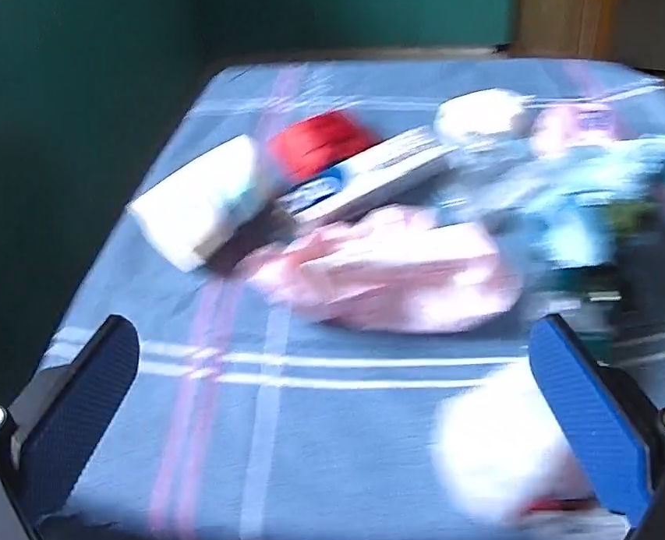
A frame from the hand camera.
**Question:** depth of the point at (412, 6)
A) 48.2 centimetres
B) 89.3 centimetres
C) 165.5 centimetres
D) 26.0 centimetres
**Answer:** C

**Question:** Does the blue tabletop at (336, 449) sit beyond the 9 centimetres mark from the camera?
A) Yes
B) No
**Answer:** A

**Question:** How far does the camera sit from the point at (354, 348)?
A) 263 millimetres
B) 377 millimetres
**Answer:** A

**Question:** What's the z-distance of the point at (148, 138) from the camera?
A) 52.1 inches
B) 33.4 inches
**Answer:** A

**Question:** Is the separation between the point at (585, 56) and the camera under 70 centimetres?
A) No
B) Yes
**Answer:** A

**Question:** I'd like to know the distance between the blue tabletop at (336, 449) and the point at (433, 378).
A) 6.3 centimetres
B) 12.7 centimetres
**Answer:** A

